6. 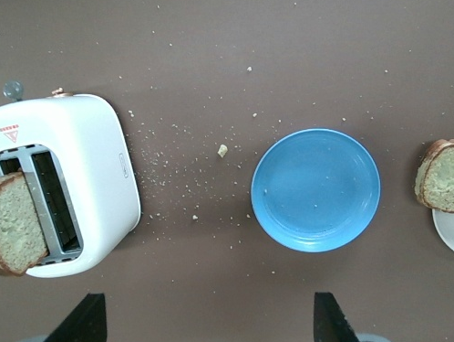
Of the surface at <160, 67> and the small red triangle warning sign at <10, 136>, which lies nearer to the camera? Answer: The small red triangle warning sign at <10, 136>
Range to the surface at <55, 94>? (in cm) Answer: 54.9 centimeters
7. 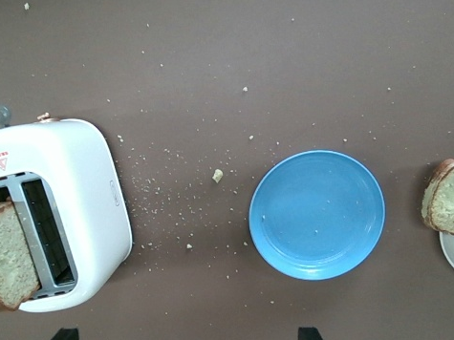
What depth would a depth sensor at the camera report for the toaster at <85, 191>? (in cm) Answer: 42.7 centimeters
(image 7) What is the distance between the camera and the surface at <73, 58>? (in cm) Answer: 53.4 centimeters
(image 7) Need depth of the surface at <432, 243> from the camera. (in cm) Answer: 57.0 centimeters
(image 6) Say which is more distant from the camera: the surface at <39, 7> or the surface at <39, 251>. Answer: The surface at <39, 7>
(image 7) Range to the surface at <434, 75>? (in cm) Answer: 53.2 centimeters
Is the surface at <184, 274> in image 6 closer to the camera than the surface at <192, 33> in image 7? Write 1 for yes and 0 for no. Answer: 0
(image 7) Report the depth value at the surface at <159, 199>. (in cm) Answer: 56.4 centimeters
